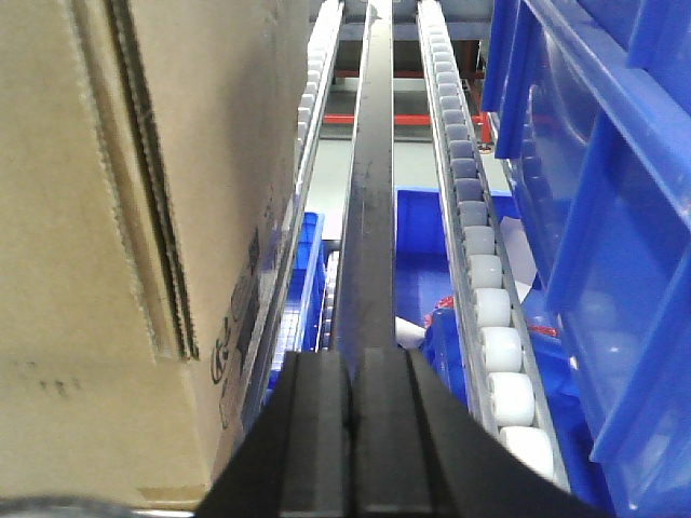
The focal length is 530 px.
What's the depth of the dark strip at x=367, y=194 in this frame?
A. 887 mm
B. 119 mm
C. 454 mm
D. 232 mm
C.
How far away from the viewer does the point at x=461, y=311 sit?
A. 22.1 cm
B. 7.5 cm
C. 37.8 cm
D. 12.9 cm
C.
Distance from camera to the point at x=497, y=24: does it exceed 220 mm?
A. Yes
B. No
A.
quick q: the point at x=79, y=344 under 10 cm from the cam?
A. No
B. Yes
A.
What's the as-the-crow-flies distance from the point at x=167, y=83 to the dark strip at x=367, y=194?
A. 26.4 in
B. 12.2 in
B.
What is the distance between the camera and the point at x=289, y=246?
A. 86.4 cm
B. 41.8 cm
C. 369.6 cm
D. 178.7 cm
B.
